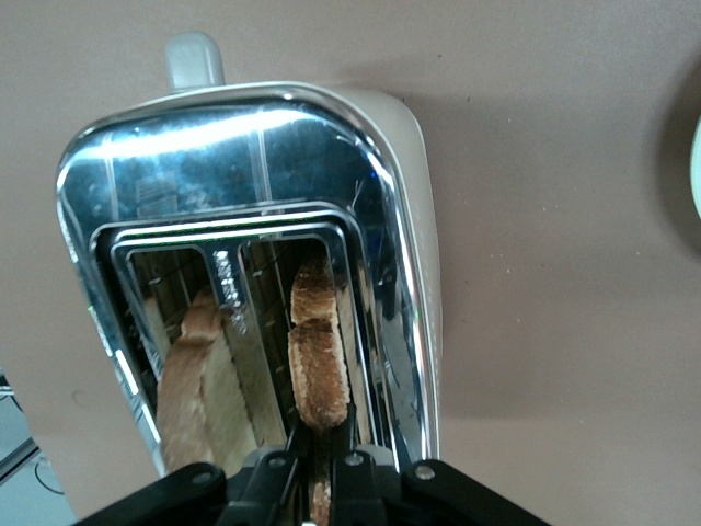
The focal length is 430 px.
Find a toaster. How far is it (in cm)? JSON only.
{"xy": [210, 185], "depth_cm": 15.5}
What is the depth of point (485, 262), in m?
0.339
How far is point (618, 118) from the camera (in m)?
0.284
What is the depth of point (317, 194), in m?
0.150
